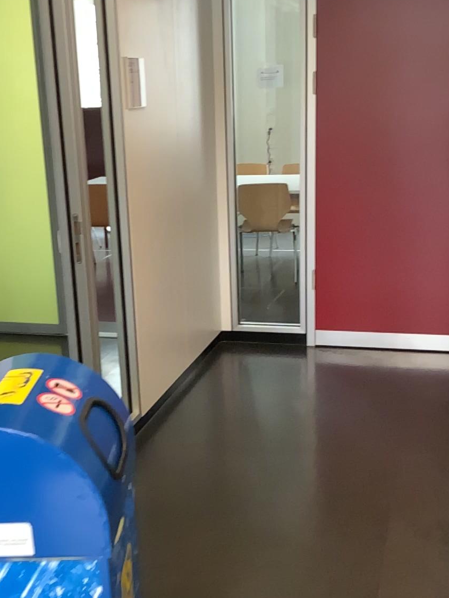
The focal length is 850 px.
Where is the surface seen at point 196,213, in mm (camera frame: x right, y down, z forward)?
(-160, -475, 4749)

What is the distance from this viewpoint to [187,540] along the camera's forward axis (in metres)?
3.02

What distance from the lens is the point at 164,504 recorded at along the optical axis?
10.8 feet

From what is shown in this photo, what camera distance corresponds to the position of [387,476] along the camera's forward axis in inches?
137

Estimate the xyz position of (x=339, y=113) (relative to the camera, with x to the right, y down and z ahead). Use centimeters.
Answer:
(65, -105, 490)

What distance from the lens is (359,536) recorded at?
3011mm

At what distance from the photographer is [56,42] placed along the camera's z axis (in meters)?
3.12

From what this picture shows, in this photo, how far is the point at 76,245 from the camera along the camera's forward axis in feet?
10.9

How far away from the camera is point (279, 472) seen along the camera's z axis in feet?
11.6

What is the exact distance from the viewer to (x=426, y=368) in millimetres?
4770

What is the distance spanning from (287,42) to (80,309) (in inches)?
93.8

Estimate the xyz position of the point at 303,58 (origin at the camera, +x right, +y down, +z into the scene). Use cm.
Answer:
(44, -135, 486)

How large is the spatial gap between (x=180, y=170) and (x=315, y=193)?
91 centimetres

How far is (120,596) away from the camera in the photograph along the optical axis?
146 cm
